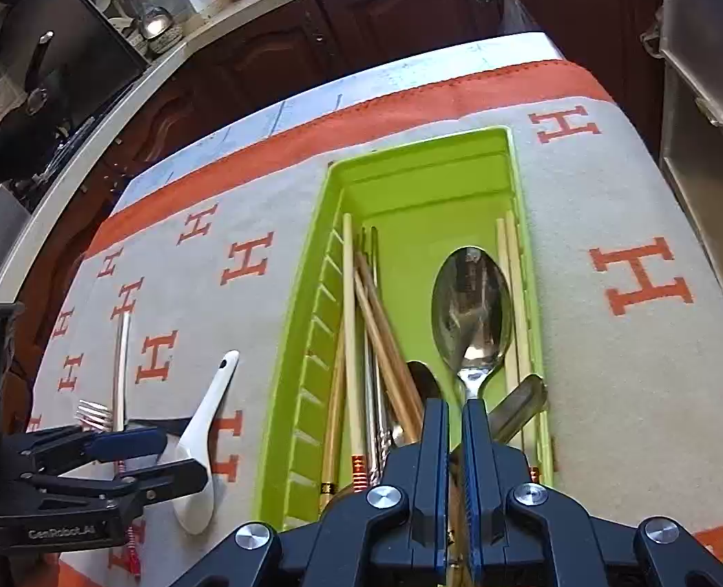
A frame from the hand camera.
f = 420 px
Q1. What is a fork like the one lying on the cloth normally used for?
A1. It is normally used for picking up and eating food.

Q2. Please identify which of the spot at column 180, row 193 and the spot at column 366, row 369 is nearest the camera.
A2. The spot at column 366, row 369.

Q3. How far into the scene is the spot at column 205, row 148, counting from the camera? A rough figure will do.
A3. 21 in.

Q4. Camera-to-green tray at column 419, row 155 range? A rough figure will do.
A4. 10 in.

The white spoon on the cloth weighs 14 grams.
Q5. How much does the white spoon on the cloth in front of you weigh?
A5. The white spoon weighs 14 grams.

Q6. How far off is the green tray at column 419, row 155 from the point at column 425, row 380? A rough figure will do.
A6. 6 in.

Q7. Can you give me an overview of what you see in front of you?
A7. A table covered with a pale cloth with an orange band and orange H-shaped motifs holds a green tray of chopsticks and metal cutlery. A white spoon and a fork lie on the cloth to the left of the tray, and dark gripper parts reach in from the bottom and left. Behind the table are dark reddish-brown cabinets and a light countertop.

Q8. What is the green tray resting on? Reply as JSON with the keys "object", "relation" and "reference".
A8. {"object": "green tray", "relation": "on", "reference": "tablecloth"}

